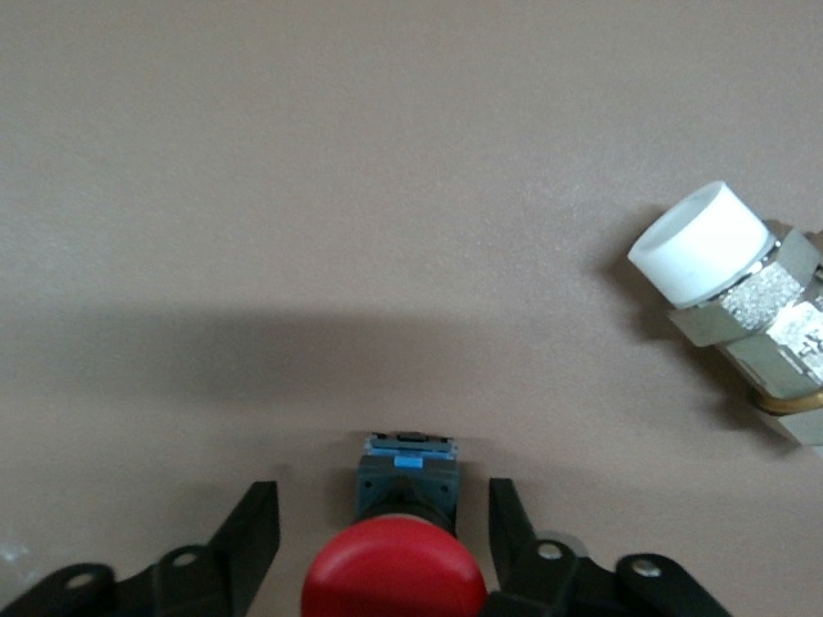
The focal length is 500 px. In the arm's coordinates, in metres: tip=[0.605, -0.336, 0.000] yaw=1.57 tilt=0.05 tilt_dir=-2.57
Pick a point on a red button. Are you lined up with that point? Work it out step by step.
Red button: at (392, 566)
Going straight down, the gripper lands at: (386, 490)
Offset right in the image ≈ 0.008 m
Offset up in the image ≈ 0.015 m, ignoring height (the point only appears below the landing spot because of the viewpoint)
Image right, in the arm's axes = (cos(yaw), sin(yaw)) = (cos(1.57), sin(1.57)) = (0.001, 1.000)
Image up, in the arm's axes = (-sin(yaw), cos(yaw)) = (-1.000, 0.001)
Move = offset right · image right + offset up · image up = 0.008 · (0.001, 1.000) + 0.015 · (-1.000, 0.001) = (-0.015, 0.008) m
New position = tip + move = (0.605, -0.336) + (-0.015, 0.008) = (0.590, -0.328) m
Distance to move = √((-0.015)² + 0.008²) = 0.017 m
Lined up (within 0.02 m)? 0.017 < 0.02, so yes
